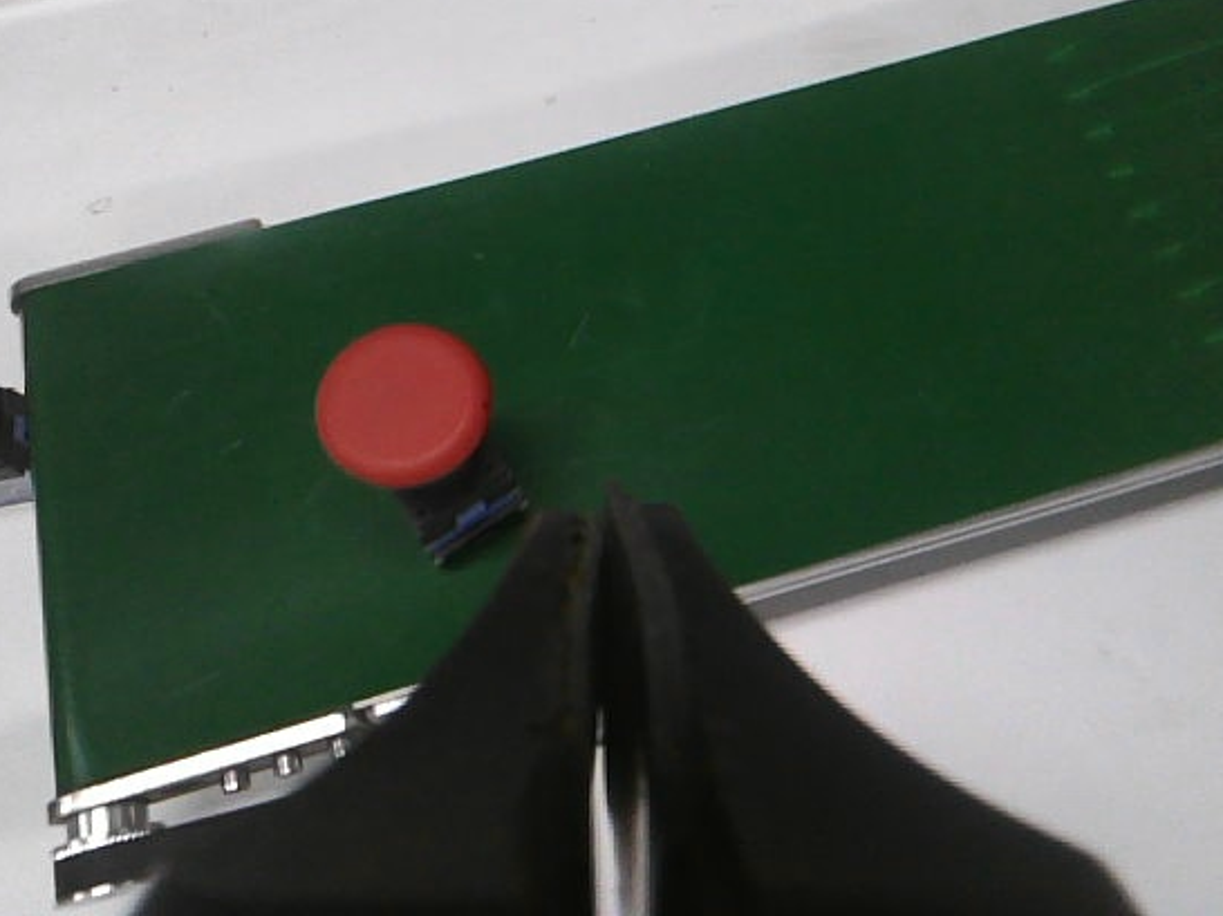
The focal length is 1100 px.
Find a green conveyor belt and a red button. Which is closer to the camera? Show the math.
Green conveyor belt: at (906, 298), depth ≈ 32.4 cm
Red button: at (404, 395), depth ≈ 25.9 cm
Comparison: 25.9 < 32.4
Closer: red button
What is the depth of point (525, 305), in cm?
32.9
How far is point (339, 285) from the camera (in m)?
0.33
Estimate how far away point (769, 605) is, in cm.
35.1
